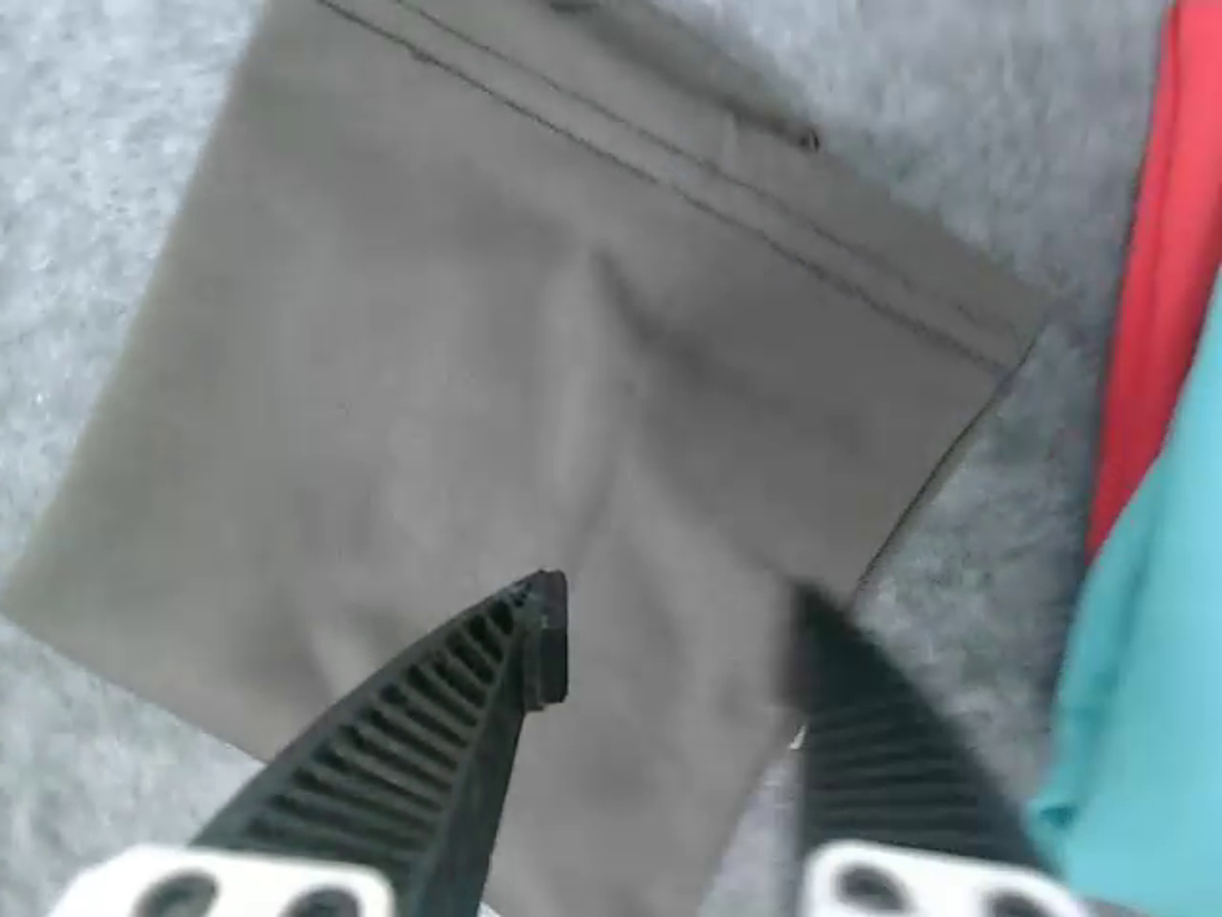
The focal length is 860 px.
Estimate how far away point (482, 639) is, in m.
0.119
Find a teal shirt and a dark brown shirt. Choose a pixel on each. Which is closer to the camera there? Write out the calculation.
Teal shirt: pixel (1146, 747), depth ≈ 14.3 cm
Dark brown shirt: pixel (480, 383), depth ≈ 19.5 cm
Comparison: 14.3 < 19.5
Answer: teal shirt
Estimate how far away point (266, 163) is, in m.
0.196
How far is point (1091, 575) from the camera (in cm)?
16.9
